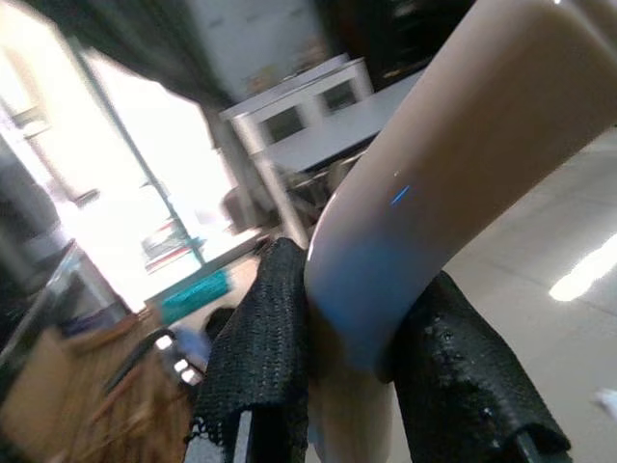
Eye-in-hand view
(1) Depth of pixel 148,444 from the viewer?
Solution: The camera is separated from pixel 148,444 by 0.854 metres.
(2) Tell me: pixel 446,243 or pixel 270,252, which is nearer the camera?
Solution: Between pixel 446,243 and pixel 270,252, the one closer to the camera is pixel 446,243.
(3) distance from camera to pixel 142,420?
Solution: The image puts pixel 142,420 at a depth of 0.901 metres.
